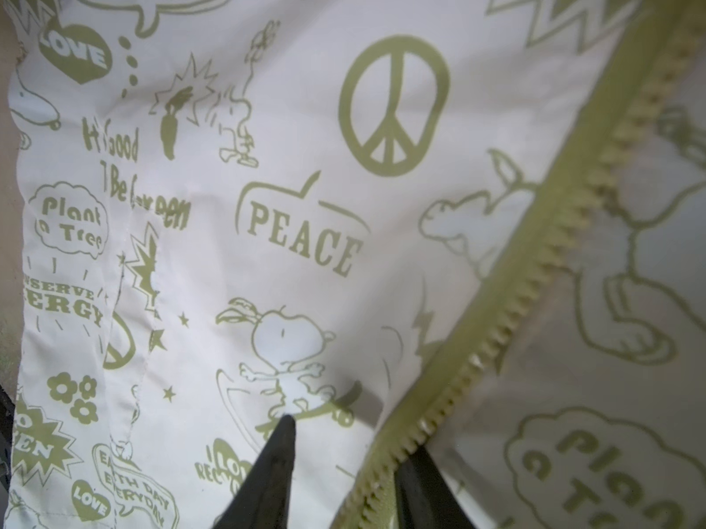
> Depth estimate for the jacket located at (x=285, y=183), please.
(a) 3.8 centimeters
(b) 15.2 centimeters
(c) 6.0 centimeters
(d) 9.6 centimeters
d
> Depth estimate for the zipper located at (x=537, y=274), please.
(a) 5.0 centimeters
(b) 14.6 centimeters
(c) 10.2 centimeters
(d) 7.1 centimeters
d
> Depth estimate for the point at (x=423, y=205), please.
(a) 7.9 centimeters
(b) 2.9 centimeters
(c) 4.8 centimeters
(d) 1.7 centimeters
a
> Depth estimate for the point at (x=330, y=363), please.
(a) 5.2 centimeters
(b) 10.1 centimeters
b
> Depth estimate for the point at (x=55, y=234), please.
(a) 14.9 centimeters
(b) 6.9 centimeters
a
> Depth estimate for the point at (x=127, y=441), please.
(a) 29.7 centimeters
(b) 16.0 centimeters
b
